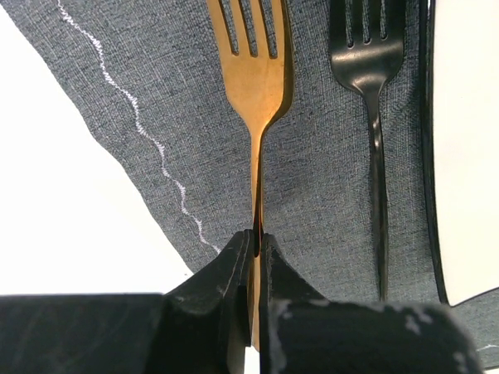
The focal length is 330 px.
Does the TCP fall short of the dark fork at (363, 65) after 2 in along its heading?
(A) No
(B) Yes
(A) No
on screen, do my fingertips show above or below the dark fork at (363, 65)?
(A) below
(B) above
(A) below
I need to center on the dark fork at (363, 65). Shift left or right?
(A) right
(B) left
(A) right
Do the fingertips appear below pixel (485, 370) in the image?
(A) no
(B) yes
(A) no
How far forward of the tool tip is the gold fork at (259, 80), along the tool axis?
0.4 in
